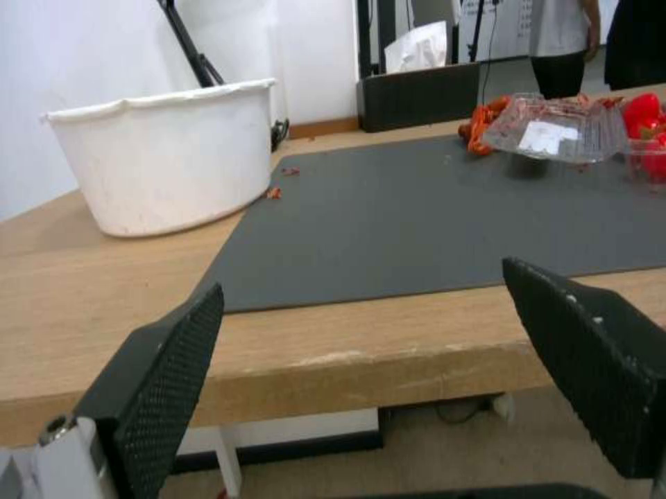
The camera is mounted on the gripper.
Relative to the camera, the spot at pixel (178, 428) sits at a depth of 3 inches.
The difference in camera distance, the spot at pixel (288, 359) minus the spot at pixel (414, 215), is -5 inches.
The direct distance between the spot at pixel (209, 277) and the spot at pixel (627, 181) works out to 14 inches.
